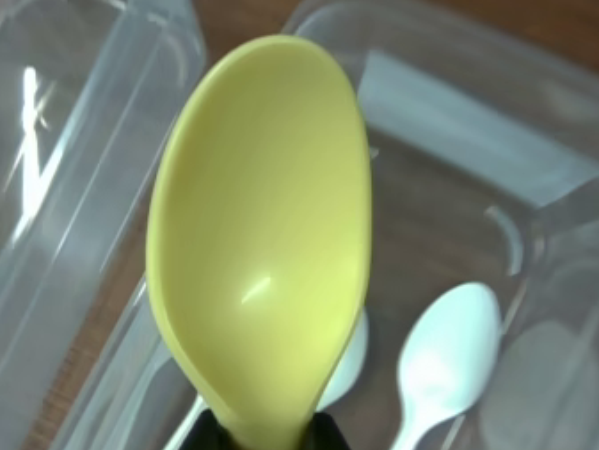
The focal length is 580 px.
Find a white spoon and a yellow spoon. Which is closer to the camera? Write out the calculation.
White spoon: pixel (450, 351), depth ≈ 24.7 cm
Yellow spoon: pixel (260, 228), depth ≈ 8.7 cm
Compare the depths: 8.7 < 24.7
Closer: yellow spoon
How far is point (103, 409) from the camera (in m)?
0.262
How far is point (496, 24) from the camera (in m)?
0.269
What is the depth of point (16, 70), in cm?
28.8
